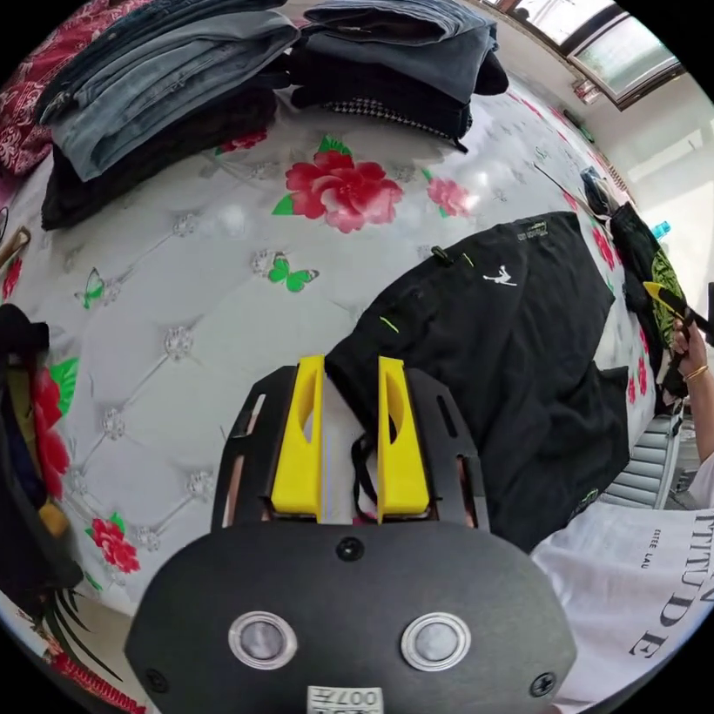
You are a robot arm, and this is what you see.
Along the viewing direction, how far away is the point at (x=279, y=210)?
approximately 14.3 inches
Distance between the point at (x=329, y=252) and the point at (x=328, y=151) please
approximately 10.0 inches
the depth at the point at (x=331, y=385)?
approximately 13.5 inches
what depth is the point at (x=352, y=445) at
approximately 13.8 inches
